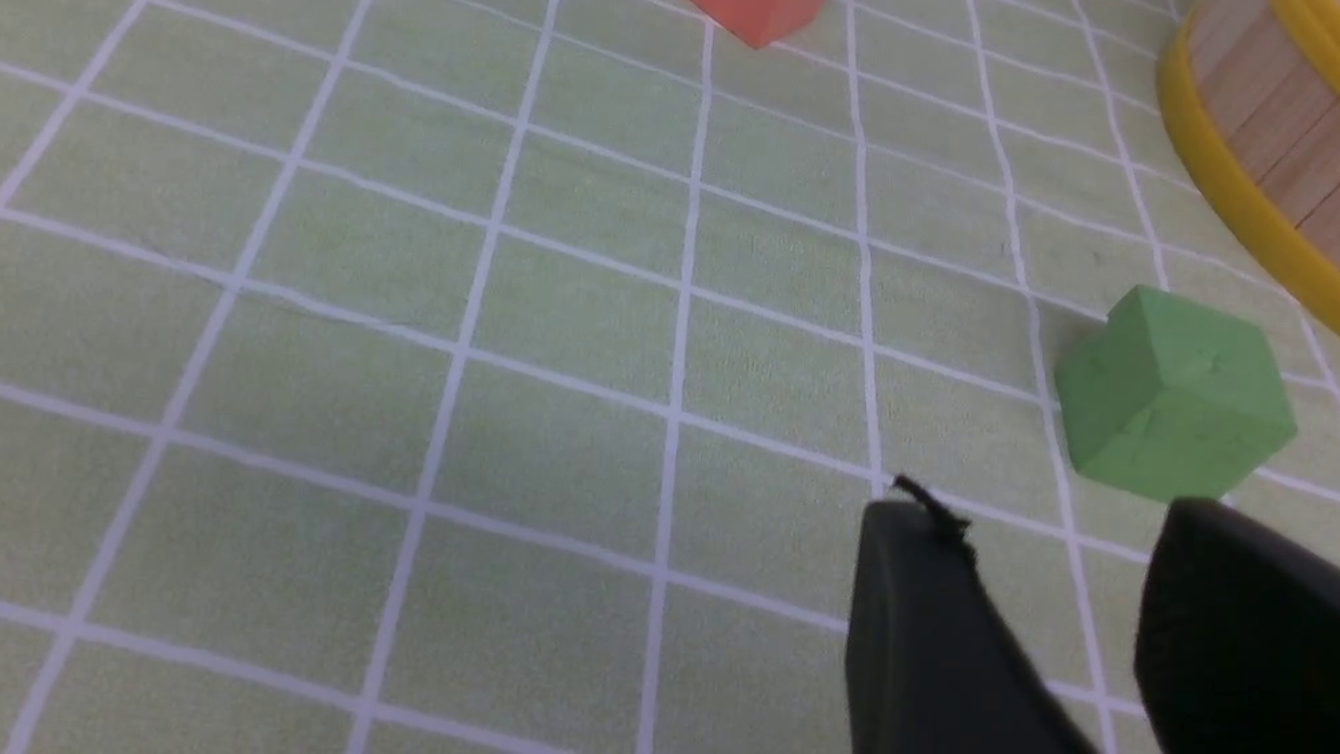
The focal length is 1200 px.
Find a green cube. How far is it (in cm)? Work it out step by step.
Pixel: (1175, 393)
Endpoints: (1143, 496), (1206, 306)
Apparent size = √((1206 - 1143)² + (496 - 306)²) = 200 px
Real size ≈ 4.8 cm
Depth = focal length · real size / apparent size = 1200 · 4.8 / 200 = 28.8 cm
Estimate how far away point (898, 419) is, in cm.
28.0
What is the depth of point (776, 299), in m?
0.293
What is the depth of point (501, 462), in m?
0.236
